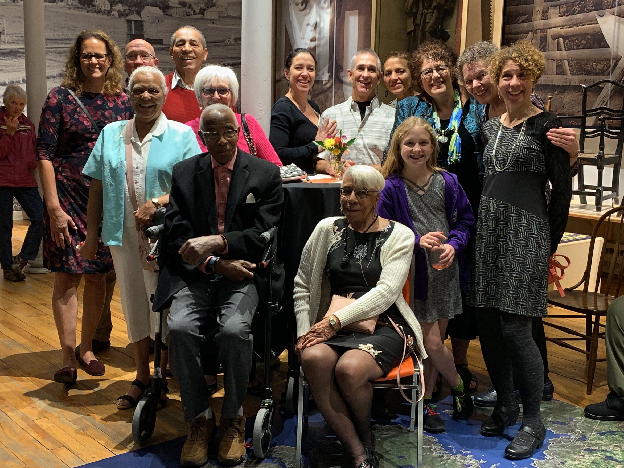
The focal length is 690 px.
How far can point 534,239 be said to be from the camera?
307cm

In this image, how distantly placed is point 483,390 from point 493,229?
3.79 feet

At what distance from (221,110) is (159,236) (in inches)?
24.8

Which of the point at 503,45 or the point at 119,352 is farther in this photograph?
the point at 503,45

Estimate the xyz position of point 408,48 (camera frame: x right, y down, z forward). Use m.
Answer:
(1.01, -1.93, 7.21)

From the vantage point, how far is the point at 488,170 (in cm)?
318

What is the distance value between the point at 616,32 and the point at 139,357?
516cm

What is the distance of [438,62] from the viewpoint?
344cm

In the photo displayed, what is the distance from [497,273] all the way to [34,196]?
5124 mm

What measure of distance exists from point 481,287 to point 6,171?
197 inches

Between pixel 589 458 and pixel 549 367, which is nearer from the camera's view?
pixel 589 458

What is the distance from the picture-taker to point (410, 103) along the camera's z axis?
360 centimetres

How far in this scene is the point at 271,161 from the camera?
3441 mm

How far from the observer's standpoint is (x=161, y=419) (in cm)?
341

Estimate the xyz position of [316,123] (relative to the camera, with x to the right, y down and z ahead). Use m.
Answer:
(0.03, -0.66, 4.16)

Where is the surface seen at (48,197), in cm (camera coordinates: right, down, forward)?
(-141, -20, 367)

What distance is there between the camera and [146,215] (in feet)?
10.4

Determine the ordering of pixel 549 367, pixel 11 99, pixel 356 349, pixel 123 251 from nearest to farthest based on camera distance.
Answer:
pixel 356 349
pixel 123 251
pixel 549 367
pixel 11 99

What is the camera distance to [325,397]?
9.11 feet

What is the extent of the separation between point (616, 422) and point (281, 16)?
249 inches

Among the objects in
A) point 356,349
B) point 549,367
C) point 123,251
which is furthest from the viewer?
point 549,367

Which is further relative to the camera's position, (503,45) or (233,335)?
(503,45)

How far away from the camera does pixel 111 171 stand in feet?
10.7
